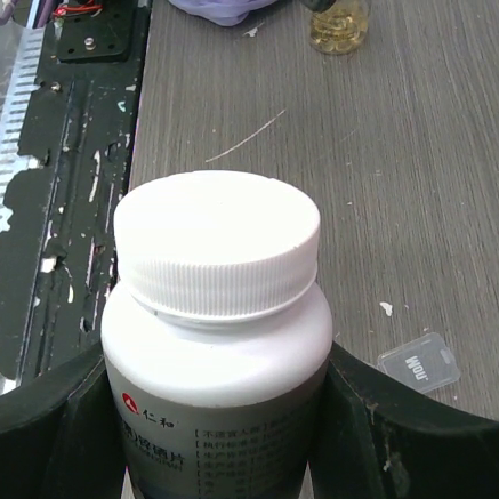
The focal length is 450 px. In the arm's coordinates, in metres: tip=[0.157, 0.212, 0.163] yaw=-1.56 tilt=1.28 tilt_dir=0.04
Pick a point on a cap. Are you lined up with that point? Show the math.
Cap: pixel (216, 246)
Where the gripper would land if lowered vertically: (218, 332)
Gap right in the picture ≈ 0.008 m
Gap up in the picture ≈ -0.006 m, ignoring height (the point only appears above the landing spot because of the viewpoint)
Picture right, in the arm's axes = (cos(yaw), sin(yaw)) = (cos(-1.56), sin(-1.56)) = (0.011, -1.000)
Picture up, in the arm's axes = (-sin(yaw), cos(yaw)) = (1.000, 0.011)
Move = gap right × picture right + gap up × picture up = 0.008 × (0.011, -1.000) + (-0.006) × (1.000, 0.011) = (-0.006, -0.008) m
Target = tip + move = (0.157, 0.212) + (-0.006, -0.008) = (0.151, 0.204) m
Distance to move = √((-0.006)² + (-0.008)²) = 0.010 m
Lined up (within 0.02 m)? 0.010 < 0.02, so yes
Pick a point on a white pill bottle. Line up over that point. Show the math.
White pill bottle: pixel (216, 322)
Where the gripper would land if lowered vertically: (218, 332)
Gap right in the picture ≈ 0.008 m
Gap up in the picture ≈ -0.018 m, ignoring height (the point only appears above the landing spot because of the viewpoint)
Picture right, in the arm's axes = (cos(yaw), sin(yaw)) = (cos(-1.56), sin(-1.56)) = (0.011, -1.000)
Picture up, in the arm's axes = (-sin(yaw), cos(yaw)) = (1.000, 0.011)
Move = gap right × picture right + gap up × picture up = 0.008 × (0.011, -1.000) + (-0.018) × (1.000, 0.011) = (-0.018, -0.008) m
Target = tip + move = (0.157, 0.212) + (-0.018, -0.008) = (0.139, 0.204) m
Distance to move = √((-0.018)² + (-0.008)²) = 0.01970 m
Lined up before the move (within 0.02 m)? 0.01970 < 0.02, so yes
